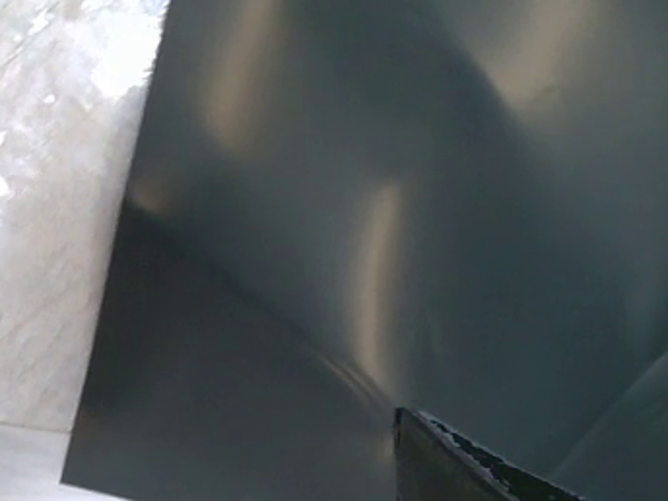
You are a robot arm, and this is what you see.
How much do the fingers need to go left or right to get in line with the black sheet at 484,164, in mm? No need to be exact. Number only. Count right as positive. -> 94
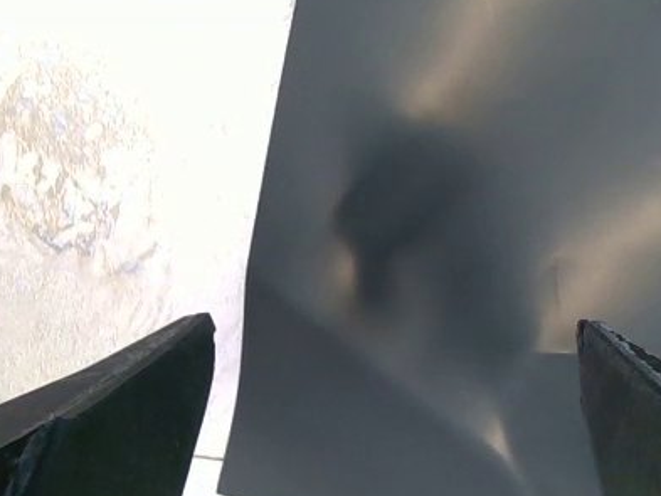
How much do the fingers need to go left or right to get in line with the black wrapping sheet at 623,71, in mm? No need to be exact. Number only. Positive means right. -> 71
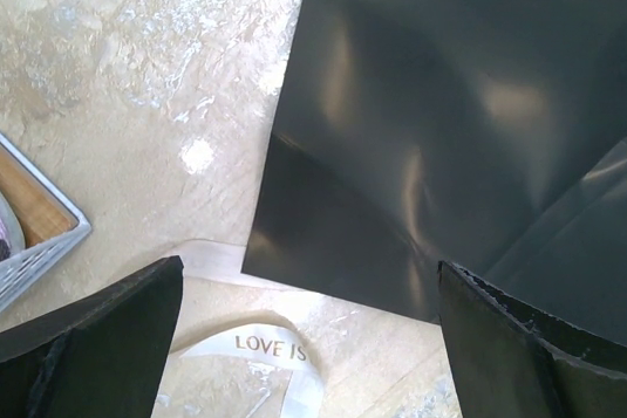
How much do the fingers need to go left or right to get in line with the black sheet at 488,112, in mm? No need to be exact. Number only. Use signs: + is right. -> 111
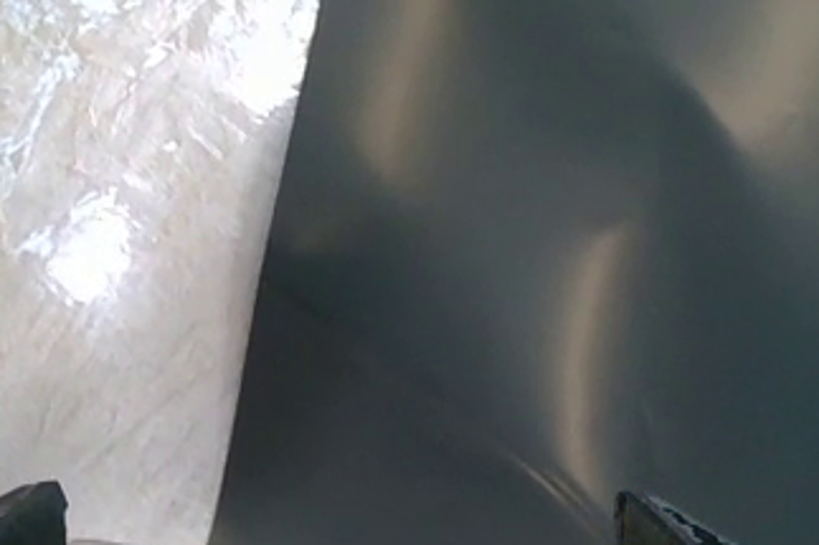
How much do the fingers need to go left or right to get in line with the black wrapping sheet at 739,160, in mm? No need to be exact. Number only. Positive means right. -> 99
